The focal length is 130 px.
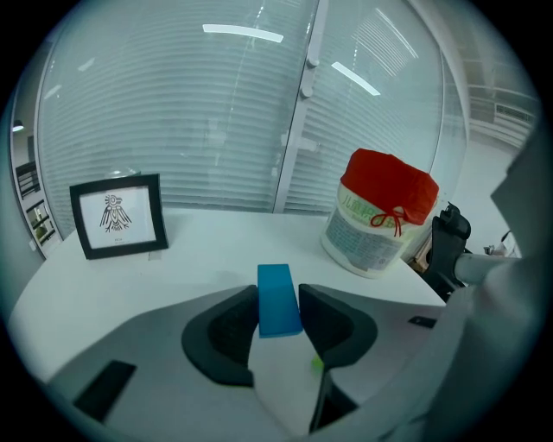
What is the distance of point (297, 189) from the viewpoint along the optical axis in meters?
0.40

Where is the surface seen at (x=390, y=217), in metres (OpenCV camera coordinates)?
(0.161, -0.003, 0.147)

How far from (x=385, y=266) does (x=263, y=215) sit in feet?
0.95

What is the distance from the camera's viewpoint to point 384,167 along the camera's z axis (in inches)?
5.61

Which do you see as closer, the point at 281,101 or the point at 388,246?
the point at 388,246

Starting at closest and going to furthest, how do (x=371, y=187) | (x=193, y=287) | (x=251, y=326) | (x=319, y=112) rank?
(x=251, y=326) → (x=193, y=287) → (x=371, y=187) → (x=319, y=112)

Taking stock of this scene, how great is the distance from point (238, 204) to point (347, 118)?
0.43 meters

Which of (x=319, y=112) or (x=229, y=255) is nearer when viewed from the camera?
(x=229, y=255)

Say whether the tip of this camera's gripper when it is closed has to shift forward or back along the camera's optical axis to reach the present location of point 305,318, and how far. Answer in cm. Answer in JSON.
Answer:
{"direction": "back", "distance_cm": 2.6}

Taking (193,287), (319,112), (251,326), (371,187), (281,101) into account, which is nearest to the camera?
(251,326)

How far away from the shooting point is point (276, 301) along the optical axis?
0.314 feet

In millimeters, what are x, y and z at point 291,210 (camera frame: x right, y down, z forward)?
(53, -29, 424)

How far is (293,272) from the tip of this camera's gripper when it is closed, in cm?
8.8

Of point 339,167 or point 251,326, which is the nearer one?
point 251,326

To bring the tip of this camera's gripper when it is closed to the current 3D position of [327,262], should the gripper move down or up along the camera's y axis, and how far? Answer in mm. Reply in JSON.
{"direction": "down", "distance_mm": 26}

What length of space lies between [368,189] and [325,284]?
15.6 cm

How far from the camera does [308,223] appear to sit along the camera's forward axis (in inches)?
13.73

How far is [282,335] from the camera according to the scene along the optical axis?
0.08m

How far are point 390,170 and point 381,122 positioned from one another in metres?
0.44

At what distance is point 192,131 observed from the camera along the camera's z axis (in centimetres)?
24.4

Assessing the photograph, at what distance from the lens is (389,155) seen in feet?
0.44

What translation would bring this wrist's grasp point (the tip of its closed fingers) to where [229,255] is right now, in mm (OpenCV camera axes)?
(-80, 3, 84)

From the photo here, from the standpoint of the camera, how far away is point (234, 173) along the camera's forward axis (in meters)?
0.32

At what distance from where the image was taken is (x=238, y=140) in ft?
0.94

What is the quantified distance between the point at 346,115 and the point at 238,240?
47.0 cm

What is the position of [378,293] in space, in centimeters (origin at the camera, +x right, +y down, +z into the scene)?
(17.6, 12.8, 17.2)

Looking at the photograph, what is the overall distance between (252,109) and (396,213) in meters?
0.36
